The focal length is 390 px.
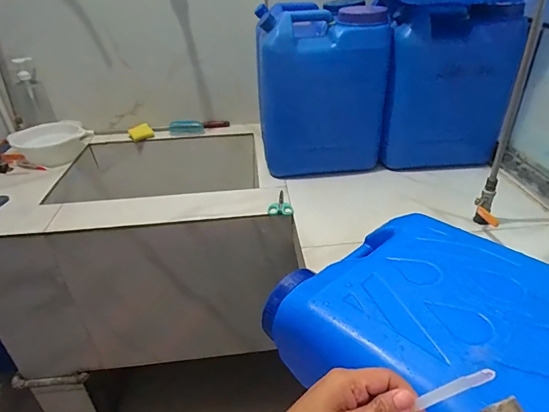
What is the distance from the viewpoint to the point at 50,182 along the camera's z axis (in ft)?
3.69

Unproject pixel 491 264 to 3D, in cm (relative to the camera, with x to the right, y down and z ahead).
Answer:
(29.6, 7.9, 52.2)

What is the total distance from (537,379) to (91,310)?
103.6 cm

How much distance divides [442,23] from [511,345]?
82.5cm

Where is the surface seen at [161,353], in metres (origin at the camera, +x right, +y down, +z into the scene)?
(-0.346, 0.453, 1.193)

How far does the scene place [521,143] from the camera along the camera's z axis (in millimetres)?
1005

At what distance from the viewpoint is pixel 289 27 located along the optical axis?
3.125 ft

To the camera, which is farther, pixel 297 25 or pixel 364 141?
pixel 364 141

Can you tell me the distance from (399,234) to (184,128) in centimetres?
100.8

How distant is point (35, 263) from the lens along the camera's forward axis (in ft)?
3.28

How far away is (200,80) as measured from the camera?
1467mm

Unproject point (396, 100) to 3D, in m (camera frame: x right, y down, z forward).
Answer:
(0.322, -0.278, 1.011)

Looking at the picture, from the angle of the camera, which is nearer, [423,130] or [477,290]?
[477,290]

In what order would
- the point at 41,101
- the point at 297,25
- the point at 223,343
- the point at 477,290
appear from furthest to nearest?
the point at 41,101 → the point at 223,343 → the point at 297,25 → the point at 477,290

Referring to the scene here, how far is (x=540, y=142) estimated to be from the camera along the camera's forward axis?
37.63 inches

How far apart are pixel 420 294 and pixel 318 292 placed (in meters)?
0.13

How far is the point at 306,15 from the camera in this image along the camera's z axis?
0.95 metres

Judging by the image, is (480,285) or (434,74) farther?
(434,74)

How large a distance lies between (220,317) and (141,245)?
36.5 centimetres

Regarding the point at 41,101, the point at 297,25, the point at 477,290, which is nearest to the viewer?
the point at 477,290

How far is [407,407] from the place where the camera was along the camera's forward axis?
27.0cm

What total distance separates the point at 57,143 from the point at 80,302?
493mm

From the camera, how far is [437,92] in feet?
3.25
